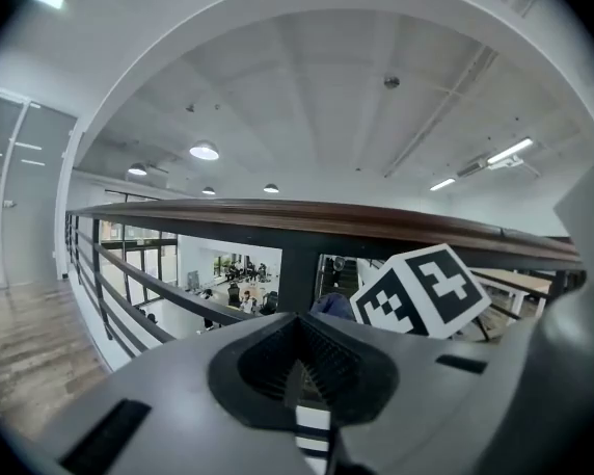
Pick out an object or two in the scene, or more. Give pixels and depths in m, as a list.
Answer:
- handrail (324, 217): 0.244 m

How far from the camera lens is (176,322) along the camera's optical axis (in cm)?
464.2

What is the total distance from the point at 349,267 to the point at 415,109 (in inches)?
205.65

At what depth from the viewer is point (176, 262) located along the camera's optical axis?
662.9 centimetres

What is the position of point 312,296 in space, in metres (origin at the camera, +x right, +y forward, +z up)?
(0.026, 0.263, -0.103)

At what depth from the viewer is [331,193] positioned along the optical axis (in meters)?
6.354

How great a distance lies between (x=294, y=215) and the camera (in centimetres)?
25.5

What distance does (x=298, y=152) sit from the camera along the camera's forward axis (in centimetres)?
510.5

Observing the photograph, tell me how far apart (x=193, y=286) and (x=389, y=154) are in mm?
10383

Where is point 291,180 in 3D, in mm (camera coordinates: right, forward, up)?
(-246, 6568, 2473)

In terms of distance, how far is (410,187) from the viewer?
5.453 m

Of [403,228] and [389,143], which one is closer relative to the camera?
[403,228]

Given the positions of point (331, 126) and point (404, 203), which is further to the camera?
point (404, 203)

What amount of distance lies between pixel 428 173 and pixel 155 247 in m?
11.312

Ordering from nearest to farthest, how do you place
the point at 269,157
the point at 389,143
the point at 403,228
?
the point at 403,228 < the point at 389,143 < the point at 269,157

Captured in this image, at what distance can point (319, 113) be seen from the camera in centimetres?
314.1

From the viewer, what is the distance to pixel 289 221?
25.8 centimetres

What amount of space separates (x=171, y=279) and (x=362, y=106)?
9677 millimetres
